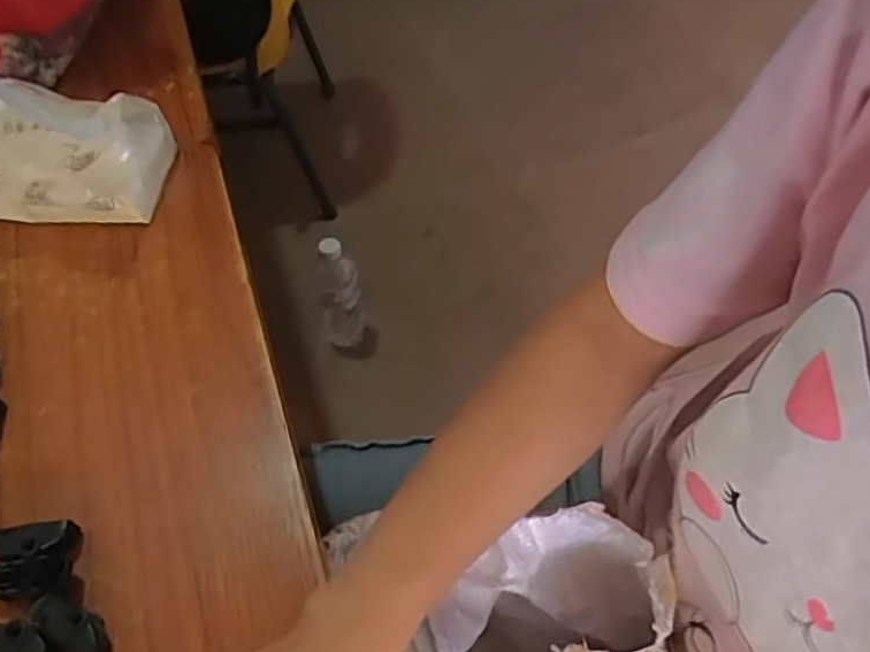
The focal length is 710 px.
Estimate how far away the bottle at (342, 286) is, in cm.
109.3
